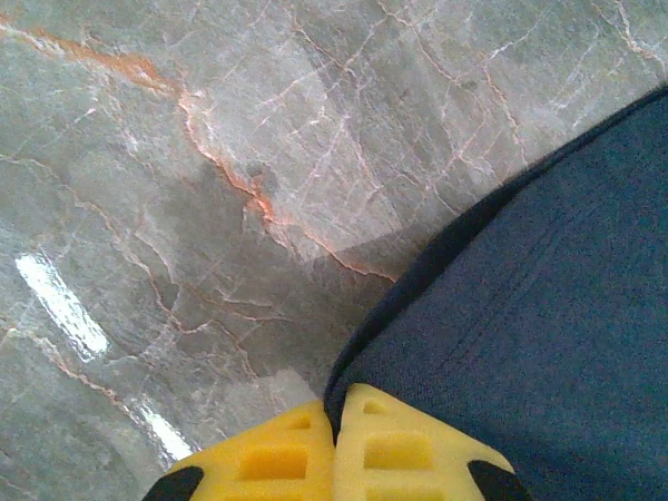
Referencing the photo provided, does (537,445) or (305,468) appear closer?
(305,468)

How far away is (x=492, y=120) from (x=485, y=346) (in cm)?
7.6

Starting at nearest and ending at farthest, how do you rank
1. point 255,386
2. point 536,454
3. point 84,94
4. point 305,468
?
point 305,468 → point 84,94 → point 255,386 → point 536,454

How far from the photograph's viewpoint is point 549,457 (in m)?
0.160

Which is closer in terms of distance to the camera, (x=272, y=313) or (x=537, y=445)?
(x=272, y=313)

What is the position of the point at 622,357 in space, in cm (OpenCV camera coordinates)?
(10.8, 4.0, 16.2)

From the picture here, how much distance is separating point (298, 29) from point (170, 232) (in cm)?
7.1

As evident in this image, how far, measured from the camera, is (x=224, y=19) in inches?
4.87

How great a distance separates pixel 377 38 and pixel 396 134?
30 mm

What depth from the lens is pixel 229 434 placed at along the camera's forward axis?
5.41 inches

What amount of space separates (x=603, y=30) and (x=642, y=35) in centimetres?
1.7

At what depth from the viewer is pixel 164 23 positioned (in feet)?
0.394

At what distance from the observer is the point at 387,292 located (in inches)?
5.60

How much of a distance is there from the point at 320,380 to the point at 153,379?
5.1 cm

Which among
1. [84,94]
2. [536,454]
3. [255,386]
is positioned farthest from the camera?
[536,454]

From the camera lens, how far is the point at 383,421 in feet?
0.253

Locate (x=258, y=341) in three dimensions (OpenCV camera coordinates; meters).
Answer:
(-0.023, 0.028, 0.136)

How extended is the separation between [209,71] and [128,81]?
0.022 m

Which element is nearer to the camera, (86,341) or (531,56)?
(86,341)

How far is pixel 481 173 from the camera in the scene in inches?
5.84

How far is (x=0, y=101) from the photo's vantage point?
113mm

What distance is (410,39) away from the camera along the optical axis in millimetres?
137

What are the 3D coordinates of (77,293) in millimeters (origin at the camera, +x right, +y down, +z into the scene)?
(-73, 12, 122)
